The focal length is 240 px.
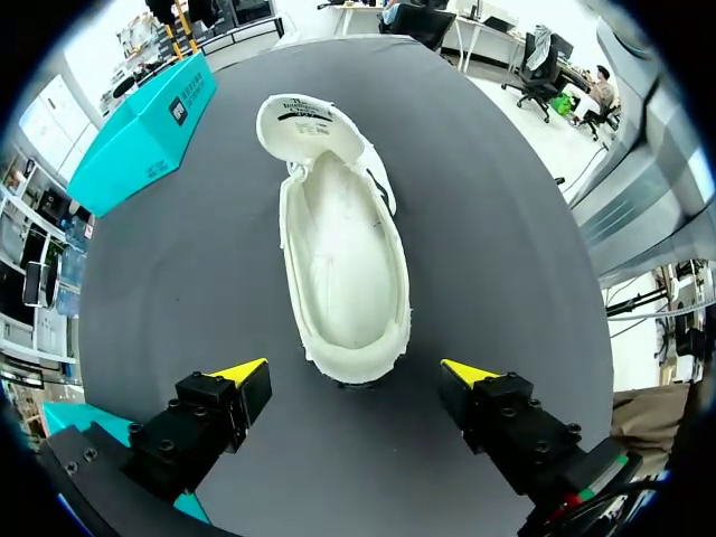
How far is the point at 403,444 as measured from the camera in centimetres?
18.4

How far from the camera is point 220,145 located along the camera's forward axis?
31.2 cm

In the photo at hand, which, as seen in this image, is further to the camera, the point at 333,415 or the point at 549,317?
the point at 549,317

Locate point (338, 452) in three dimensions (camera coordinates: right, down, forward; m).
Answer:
(-0.017, 0.173, 0.182)

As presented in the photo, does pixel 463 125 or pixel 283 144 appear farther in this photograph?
pixel 463 125

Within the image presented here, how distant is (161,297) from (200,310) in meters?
0.08

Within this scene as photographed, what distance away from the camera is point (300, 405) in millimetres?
198

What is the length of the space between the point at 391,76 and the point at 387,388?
0.57 m

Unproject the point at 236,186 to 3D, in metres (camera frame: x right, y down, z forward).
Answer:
(-0.164, -0.121, 0.279)

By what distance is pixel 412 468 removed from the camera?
17.4 centimetres

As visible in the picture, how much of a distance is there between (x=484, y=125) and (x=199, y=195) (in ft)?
1.63

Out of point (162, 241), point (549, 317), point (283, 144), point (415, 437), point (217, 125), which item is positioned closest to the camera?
point (283, 144)

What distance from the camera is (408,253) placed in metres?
0.24

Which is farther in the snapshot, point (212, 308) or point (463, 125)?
point (463, 125)

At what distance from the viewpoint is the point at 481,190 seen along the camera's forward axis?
274 mm

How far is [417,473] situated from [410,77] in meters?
0.67

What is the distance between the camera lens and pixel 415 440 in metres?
0.18

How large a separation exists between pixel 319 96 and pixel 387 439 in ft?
1.73

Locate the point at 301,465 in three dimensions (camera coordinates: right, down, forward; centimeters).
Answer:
(-5.5, 19.3, 17.6)

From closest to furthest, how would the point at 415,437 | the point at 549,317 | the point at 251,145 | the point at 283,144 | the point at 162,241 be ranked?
the point at 283,144, the point at 415,437, the point at 549,317, the point at 162,241, the point at 251,145

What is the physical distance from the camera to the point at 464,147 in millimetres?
301

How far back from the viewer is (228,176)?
0.29m

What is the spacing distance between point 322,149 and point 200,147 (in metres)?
0.34
